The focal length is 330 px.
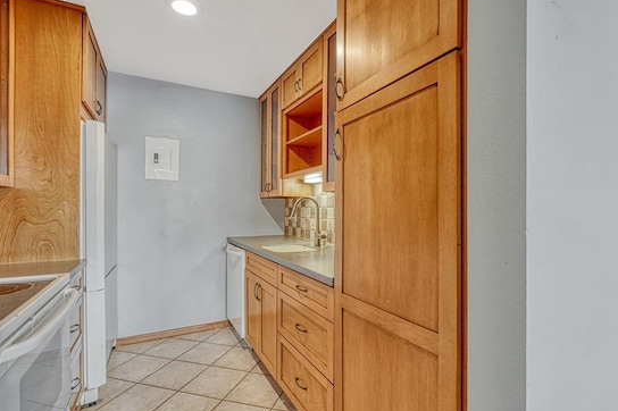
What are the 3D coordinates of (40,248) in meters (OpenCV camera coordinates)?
(-1.54, 0.25, 1.97)

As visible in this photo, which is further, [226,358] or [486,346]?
[226,358]

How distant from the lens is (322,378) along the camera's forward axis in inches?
58.5

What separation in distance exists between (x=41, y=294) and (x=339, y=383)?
1.17m

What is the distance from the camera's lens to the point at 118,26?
2.19 m

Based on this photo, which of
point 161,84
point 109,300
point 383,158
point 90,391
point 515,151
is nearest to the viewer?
point 515,151

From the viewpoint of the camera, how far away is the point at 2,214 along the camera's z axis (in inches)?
75.4

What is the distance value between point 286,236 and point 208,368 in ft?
4.65

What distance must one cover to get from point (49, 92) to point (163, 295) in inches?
71.6

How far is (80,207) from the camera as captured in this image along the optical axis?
2.02 metres

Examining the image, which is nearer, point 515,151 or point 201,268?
point 515,151

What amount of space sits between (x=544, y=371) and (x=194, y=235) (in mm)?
3019

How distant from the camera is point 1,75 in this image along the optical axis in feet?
6.03

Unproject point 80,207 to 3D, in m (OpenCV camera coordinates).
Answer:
(-1.34, 0.01, 2.02)

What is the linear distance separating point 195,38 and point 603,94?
2296 mm

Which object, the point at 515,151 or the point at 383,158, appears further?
the point at 383,158

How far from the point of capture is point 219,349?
2.80 metres

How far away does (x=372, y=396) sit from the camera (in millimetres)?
1126

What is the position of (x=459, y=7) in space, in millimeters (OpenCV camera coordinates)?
(362, -474, 780)

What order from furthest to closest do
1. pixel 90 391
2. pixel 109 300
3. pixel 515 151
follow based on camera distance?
pixel 109 300 → pixel 90 391 → pixel 515 151

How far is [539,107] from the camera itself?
626 mm

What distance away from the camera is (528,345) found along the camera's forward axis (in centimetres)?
61

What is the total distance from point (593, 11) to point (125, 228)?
126 inches
